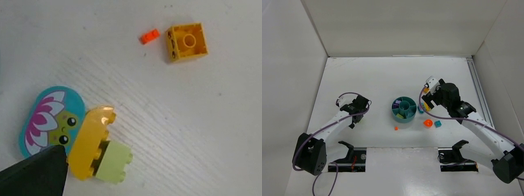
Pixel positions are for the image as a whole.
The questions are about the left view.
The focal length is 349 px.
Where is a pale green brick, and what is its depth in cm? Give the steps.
Pixel: (113, 161)
Endpoints: (108, 182), (121, 143)
Size in pixels = √((121 - 108)² + (182 - 143)²) = 41 px
Real size ≈ 3.2 cm
Distance from the camera = focal length × real size / size in pixels = 349 × 3.2 / 41 = 27.2 cm
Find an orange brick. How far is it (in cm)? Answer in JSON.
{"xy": [187, 40], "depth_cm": 33.4}
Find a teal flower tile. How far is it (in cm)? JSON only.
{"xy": [48, 119], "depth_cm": 26.3}
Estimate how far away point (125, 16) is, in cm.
32.7
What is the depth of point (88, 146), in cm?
27.2
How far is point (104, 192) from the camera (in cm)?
30.4
